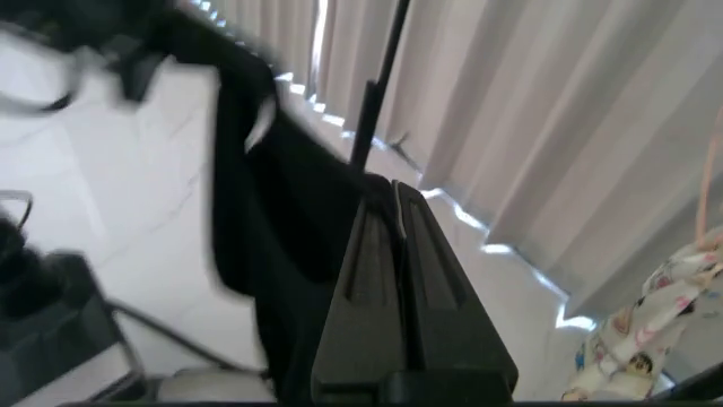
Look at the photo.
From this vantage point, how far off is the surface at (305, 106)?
6.8 feet.
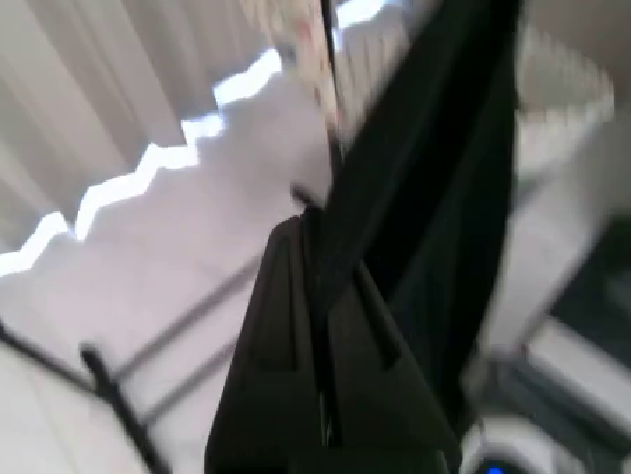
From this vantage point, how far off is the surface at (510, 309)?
3.6 feet.
